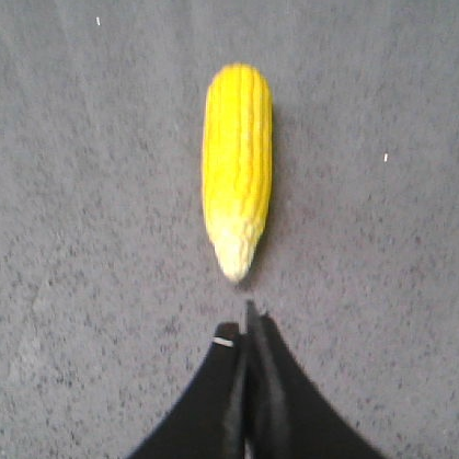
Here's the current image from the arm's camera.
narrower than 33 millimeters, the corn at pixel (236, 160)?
No.

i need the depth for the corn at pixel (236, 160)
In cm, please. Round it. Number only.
34

